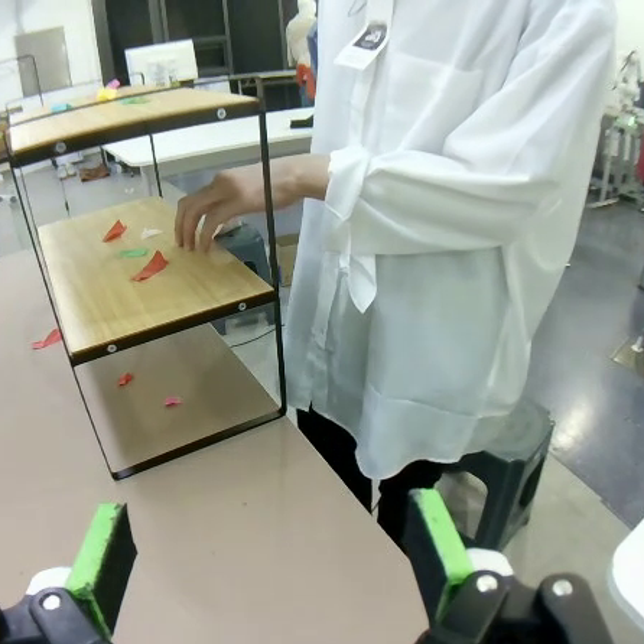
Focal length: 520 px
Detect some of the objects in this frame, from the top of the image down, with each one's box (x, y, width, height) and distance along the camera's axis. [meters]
- white table: [104, 107, 209, 88]; 1.833 m
- dark plastic stool: [212, 224, 62, 111]; 2.322 m
- red paper scrap: [131, 251, 38, 31]; 0.568 m
- dark plastic stool: [456, 400, 98, 150]; 1.046 m

